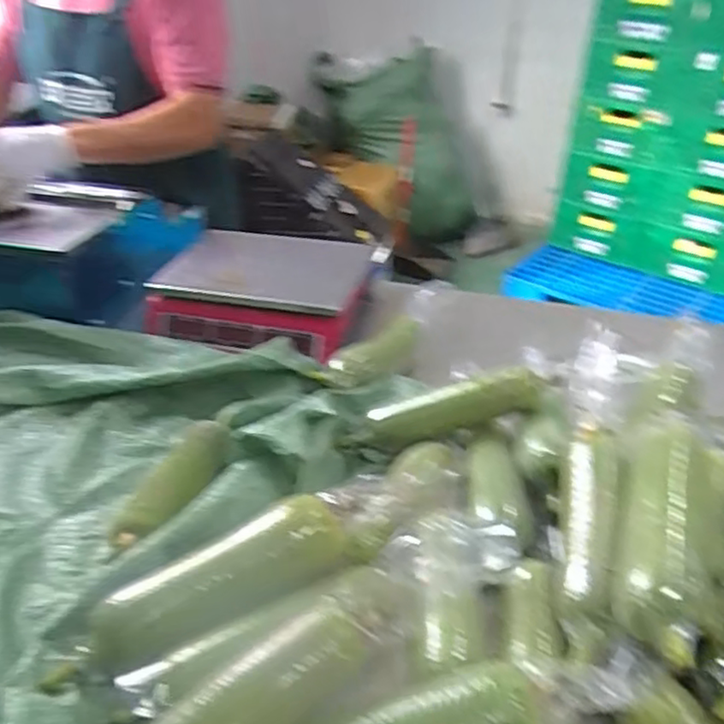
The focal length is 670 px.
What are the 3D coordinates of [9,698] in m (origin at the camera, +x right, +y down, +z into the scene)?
(-0.264, 0.252, 0.503)

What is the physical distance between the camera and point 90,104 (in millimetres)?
1216

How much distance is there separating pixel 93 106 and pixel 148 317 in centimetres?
48.9

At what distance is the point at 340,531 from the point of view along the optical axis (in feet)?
2.086

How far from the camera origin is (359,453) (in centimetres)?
82.2

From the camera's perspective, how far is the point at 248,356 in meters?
0.883

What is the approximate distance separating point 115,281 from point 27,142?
245 mm

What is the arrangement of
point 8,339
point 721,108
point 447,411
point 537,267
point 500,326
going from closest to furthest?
point 447,411 < point 8,339 < point 500,326 < point 721,108 < point 537,267

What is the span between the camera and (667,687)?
0.526 m

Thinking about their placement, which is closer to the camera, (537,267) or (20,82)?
(20,82)

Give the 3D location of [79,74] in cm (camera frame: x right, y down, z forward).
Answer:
(-49.8, -50.6, 118.2)

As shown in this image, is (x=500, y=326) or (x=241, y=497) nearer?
(x=241, y=497)

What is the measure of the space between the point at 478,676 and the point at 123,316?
29.29 inches

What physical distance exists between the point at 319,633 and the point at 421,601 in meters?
0.097

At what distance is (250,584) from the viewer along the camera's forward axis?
0.595m

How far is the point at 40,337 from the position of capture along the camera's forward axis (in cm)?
97.1

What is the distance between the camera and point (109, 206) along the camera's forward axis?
1088 millimetres

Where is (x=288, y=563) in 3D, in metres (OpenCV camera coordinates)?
(-0.066, 0.183, 0.608)

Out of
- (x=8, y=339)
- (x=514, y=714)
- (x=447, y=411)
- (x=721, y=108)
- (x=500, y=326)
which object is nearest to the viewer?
(x=514, y=714)

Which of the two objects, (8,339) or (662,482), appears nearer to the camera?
(662,482)

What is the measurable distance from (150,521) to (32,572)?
0.455 ft

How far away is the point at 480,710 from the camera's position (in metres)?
0.477

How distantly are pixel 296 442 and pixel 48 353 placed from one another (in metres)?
0.478
